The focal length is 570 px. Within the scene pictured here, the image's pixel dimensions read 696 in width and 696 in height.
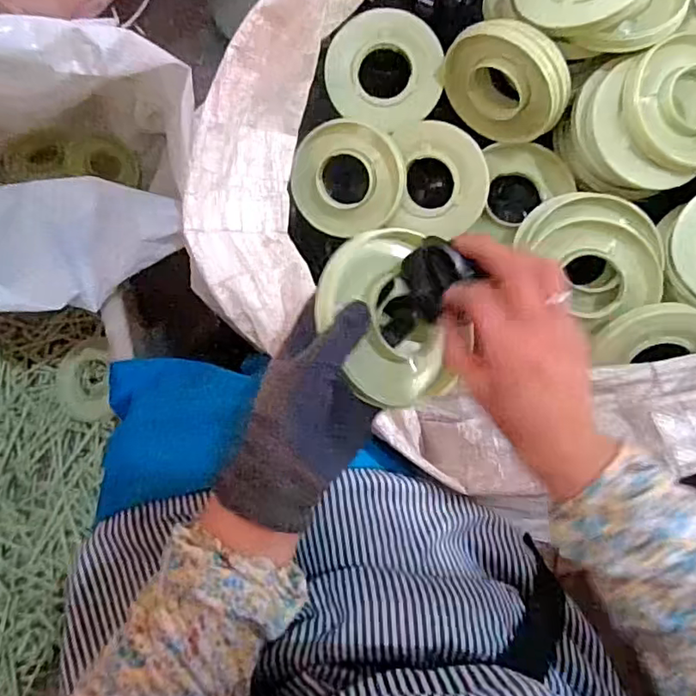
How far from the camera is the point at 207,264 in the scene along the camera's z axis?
521mm

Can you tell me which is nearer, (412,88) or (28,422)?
(412,88)

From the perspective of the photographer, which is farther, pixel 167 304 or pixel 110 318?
pixel 167 304

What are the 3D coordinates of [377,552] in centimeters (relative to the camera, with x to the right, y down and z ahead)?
(2.2, 15.4, 47.1)

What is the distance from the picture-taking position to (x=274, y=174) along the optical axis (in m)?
0.59

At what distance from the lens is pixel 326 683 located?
42.4 cm

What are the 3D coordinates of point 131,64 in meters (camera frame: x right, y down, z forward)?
(-0.229, -0.300, 0.560)

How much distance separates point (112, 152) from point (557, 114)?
2.573 feet

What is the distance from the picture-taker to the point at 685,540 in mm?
340

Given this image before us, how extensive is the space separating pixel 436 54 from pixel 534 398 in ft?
1.42

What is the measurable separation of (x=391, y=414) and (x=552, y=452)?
179 millimetres

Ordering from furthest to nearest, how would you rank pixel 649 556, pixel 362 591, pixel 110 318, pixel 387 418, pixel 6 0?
pixel 6 0 → pixel 110 318 → pixel 387 418 → pixel 362 591 → pixel 649 556

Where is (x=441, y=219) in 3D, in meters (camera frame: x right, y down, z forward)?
(0.102, -0.145, 0.622)

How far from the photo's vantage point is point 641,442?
0.48 meters

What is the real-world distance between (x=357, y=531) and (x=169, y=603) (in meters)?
0.16

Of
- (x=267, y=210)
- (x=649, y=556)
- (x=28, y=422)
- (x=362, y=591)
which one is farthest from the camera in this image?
(x=28, y=422)

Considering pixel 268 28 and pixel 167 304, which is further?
pixel 167 304

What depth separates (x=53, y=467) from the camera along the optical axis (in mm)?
917

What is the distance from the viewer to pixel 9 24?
19.64 inches

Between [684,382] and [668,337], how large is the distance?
0.05m

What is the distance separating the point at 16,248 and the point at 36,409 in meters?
0.34

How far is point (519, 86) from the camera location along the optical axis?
555mm

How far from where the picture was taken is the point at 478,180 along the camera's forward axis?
59.2 cm
